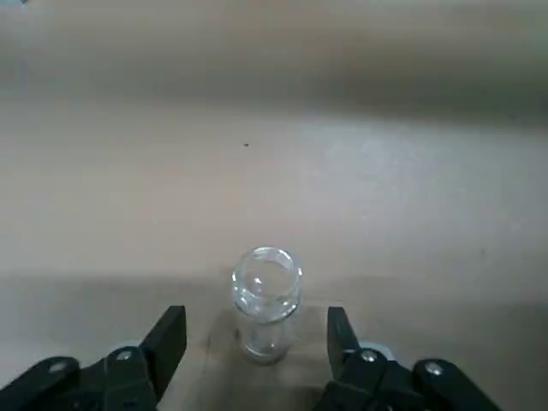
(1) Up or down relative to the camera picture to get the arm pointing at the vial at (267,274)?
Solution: up
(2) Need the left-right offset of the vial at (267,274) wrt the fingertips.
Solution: 0.6 cm right
